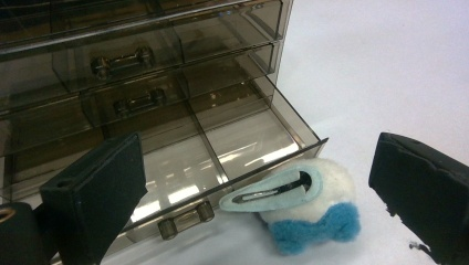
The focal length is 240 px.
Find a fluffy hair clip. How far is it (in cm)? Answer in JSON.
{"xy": [301, 204], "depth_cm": 14.5}
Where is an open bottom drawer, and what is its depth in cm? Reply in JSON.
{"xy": [232, 149], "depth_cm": 20.5}
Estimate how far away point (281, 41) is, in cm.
18.7
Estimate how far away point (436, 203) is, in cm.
6.5
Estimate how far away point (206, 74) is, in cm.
17.9
